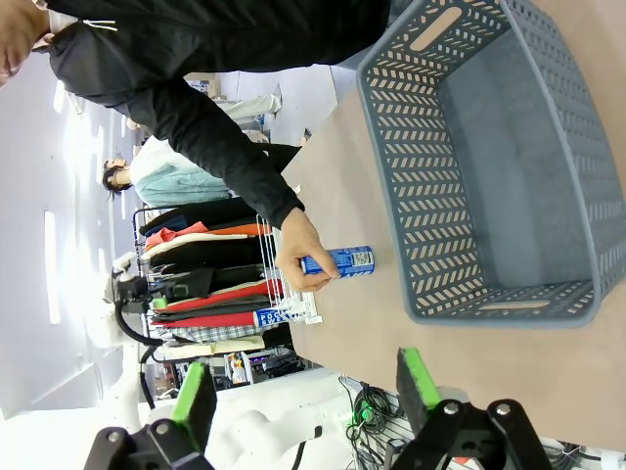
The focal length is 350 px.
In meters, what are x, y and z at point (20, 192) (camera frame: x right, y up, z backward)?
(-2.509, 0.423, -2.260)

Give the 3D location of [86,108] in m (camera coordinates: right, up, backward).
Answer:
(-2.834, 1.667, -3.563)

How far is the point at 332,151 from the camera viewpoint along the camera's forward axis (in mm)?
845

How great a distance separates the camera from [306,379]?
3.598 feet

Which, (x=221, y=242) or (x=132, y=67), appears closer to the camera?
(x=132, y=67)

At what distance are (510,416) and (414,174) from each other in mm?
343

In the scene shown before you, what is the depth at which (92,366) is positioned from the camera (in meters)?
3.075

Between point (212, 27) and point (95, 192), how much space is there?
4206mm

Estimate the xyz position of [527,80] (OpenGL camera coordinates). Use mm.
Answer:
(235, 177, -311)

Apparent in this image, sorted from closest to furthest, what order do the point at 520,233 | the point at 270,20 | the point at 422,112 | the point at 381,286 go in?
the point at 520,233, the point at 422,112, the point at 270,20, the point at 381,286

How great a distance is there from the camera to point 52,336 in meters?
2.480

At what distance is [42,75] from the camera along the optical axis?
250.8 centimetres

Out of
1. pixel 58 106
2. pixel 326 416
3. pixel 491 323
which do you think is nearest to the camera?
pixel 491 323

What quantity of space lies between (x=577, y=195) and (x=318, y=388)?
3.329 ft

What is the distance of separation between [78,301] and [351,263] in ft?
11.720

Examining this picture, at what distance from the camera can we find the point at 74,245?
3.190 m

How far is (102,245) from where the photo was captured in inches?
152.12

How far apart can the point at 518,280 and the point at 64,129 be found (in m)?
4.183

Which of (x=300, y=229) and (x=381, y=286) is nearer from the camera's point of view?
(x=300, y=229)

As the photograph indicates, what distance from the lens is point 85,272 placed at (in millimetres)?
3359

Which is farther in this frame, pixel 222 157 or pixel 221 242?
pixel 221 242

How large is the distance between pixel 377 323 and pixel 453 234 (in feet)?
1.210

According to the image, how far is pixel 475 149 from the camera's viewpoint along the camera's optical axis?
15.94 inches
